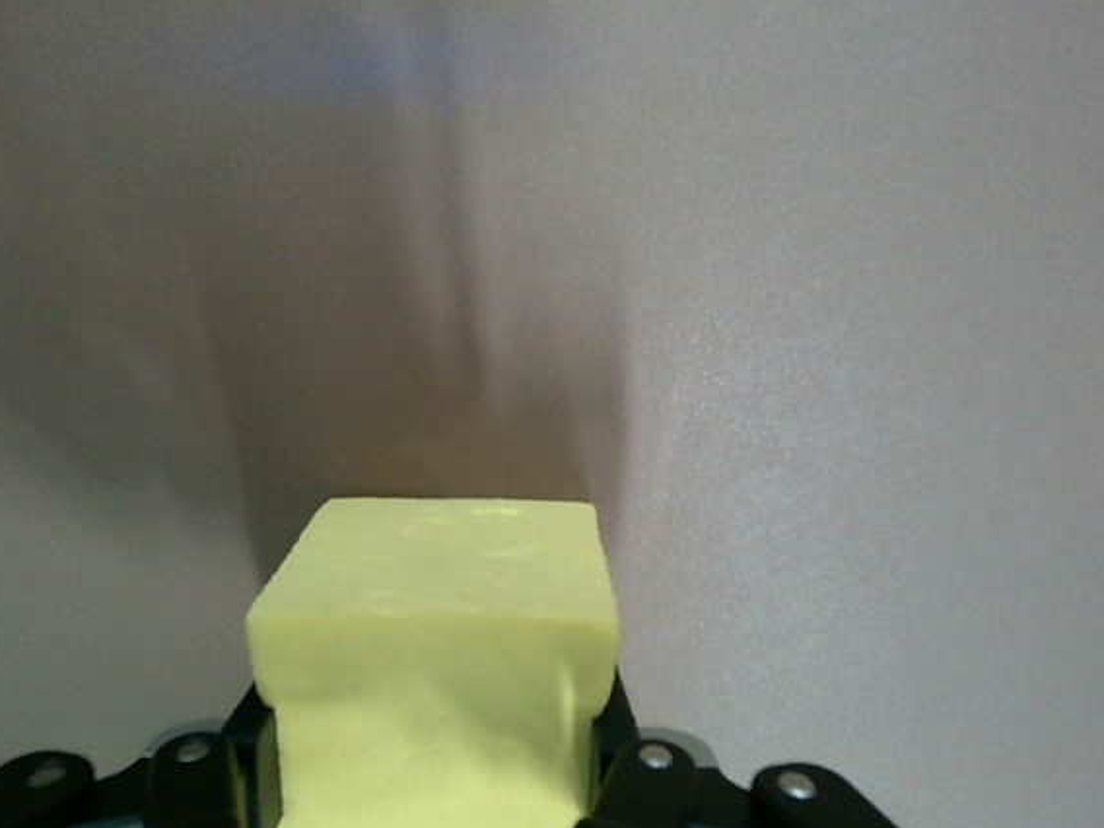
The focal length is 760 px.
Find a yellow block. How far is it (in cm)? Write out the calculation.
Position in the image: (432, 638)
Endpoints: (259, 690), (609, 690)
Size in pixels = 609 − 259 = 350 px
True size ≈ 5.9 cm
Distance = focal length × true size ÷ size in pixels = 760 × 5.9 ÷ 350 = 12.8 cm
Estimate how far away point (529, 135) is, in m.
0.15
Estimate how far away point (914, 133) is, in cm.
14.7
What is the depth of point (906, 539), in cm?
17.3
